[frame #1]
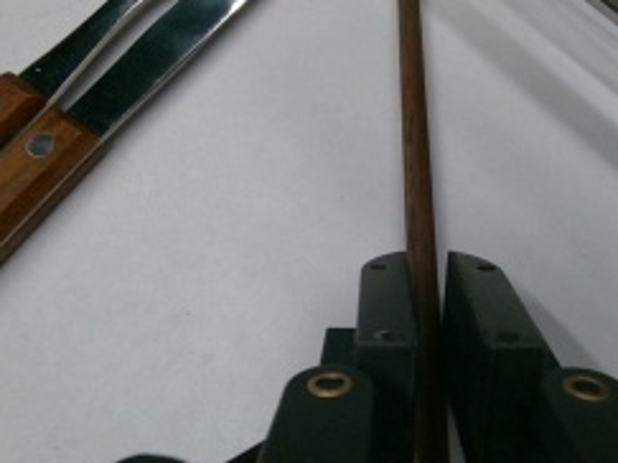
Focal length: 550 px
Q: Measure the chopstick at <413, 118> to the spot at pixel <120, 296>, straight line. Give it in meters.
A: 0.075 m
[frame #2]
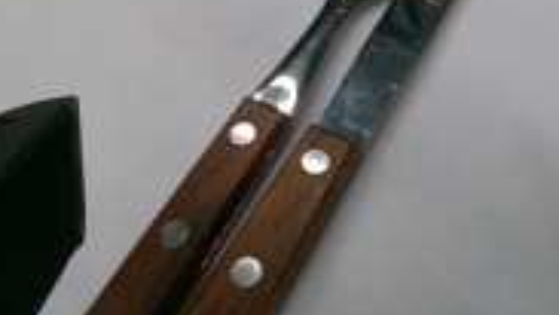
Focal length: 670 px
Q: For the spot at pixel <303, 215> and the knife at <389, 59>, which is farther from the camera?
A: The knife at <389, 59>
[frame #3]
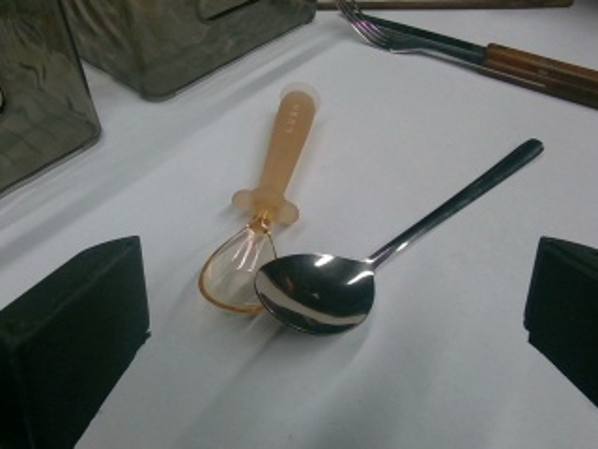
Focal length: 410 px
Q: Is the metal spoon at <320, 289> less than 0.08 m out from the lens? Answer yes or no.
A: No
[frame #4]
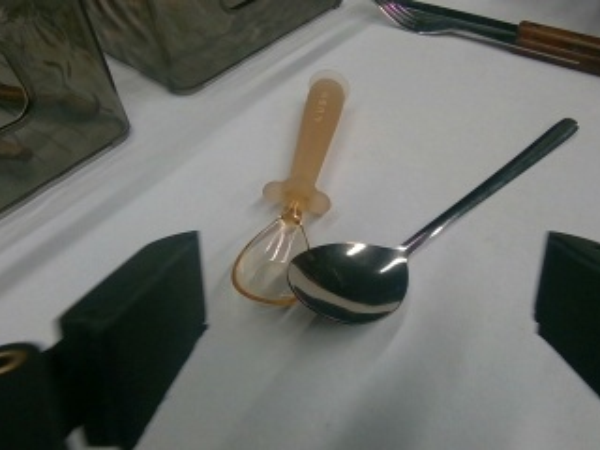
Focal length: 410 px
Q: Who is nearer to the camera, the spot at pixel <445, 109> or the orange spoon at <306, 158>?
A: The orange spoon at <306, 158>
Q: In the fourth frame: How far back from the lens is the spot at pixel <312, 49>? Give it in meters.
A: 0.248 m
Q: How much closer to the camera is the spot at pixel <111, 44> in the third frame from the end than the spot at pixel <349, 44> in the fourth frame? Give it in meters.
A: 0.074 m
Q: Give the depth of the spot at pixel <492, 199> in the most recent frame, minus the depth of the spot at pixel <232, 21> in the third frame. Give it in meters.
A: -0.046 m
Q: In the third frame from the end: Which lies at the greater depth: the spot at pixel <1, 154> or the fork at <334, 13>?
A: The fork at <334, 13>
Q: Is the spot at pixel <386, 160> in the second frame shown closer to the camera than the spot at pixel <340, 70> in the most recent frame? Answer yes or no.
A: Yes
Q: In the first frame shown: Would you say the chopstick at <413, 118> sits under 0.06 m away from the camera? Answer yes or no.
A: No
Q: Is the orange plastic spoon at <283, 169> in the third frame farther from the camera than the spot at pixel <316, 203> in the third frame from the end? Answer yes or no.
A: Yes
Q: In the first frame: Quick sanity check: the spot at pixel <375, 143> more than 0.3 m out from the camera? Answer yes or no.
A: No
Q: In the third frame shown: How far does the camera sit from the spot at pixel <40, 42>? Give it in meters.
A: 0.146 m
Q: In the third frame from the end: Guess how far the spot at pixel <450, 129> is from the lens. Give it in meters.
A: 0.153 m
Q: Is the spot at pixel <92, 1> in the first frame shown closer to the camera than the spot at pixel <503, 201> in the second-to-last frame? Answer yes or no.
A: Yes
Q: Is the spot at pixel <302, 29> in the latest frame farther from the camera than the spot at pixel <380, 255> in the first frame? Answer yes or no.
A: Yes
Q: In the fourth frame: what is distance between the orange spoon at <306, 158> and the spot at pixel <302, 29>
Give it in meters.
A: 0.131 m
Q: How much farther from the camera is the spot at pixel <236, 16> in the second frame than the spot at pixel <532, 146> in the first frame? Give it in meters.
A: 0.060 m
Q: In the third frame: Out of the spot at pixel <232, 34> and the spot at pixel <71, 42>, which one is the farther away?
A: The spot at pixel <232, 34>
